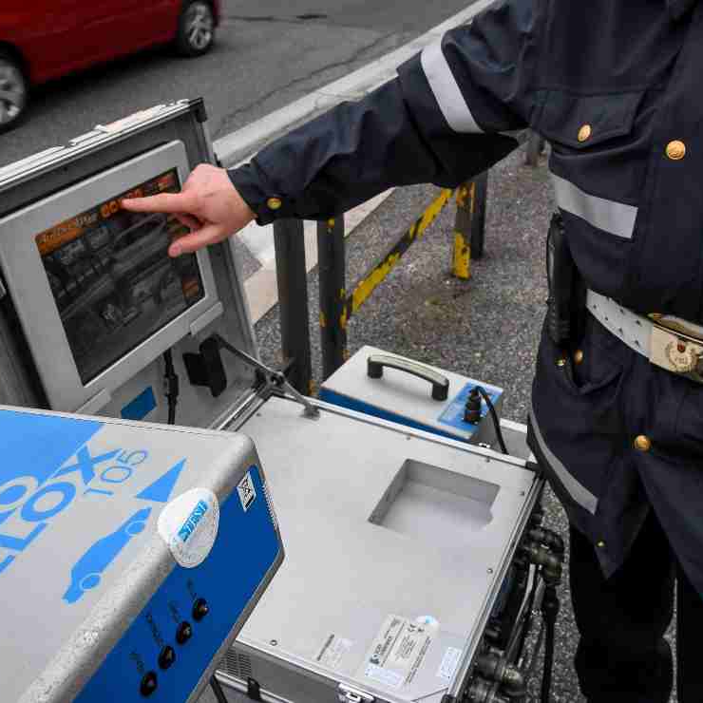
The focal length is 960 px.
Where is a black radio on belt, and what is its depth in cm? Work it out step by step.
Location: (562, 287)
Opposite edges: (557, 213), (567, 346)
Size in the image = sqrt((567 - 557)^2 + (346 - 213)^2) = 133 px
True size: about 17.3 cm
Depth = focal length * true size / size in the image = 960 * 17.3 / 133 = 124.9 cm
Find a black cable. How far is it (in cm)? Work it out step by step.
Location: (171, 386)
Opposite edges: (168, 350), (172, 424)
Size in the image = sqrt((172 - 168)^2 + (424 - 350)^2) = 74 px
True size: about 10.7 cm
Depth = focal length * true size / size in the image = 960 * 10.7 / 74 = 138.8 cm
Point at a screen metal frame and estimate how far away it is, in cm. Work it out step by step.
Location: (42, 294)
Opposite edges: (66, 408), (110, 168)
Size in the image = sqrt((110 - 66)^2 + (408 - 168)^2) = 244 px
True size: about 28.3 cm
Depth = focal length * true size / size in the image = 960 * 28.3 / 244 = 111.3 cm
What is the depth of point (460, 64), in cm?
118.6
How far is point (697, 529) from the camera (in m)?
1.138
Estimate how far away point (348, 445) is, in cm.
142.3
